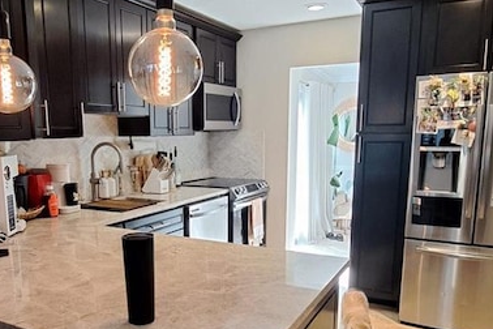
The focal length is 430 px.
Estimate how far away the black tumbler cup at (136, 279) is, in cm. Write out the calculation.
Opposite edges: (137, 232), (140, 326)
Physical size ≈ 26.1 cm
Size in the image = √((140 - 137)² + (326 - 232)²) = 94 px
Distance from the camera = focal length × physical size / size in the image = 430 × 26.1 / 94 = 119.4 cm
